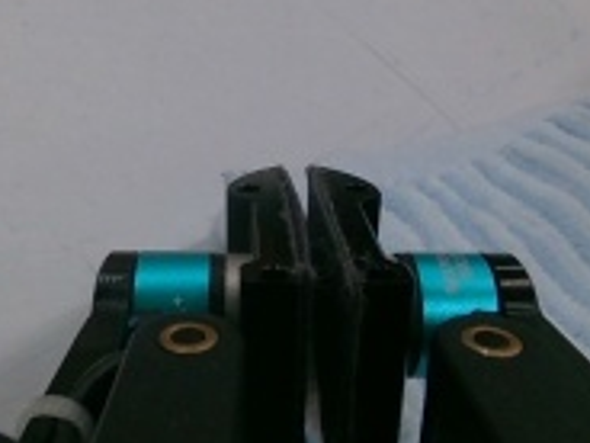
- What distance separates the point at 161,377 from the camera? [millimeters] Answer in JSON.
- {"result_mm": 65}
- Give me the depth of the point at 482,216. [millimeters] Answer in JSON.
- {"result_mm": 222}
- So how far is the point at 161,377 from the point at 482,216? [millimeters] Answer in JSON.
- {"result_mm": 172}
- Estimate the distance between the camera and the point at 59,354. [millimeters] Answer in JSON.
- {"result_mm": 150}
- Does the point at 444,104 appear deeper in the image than the point at 133,30? Answer in JSON.
- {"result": true}
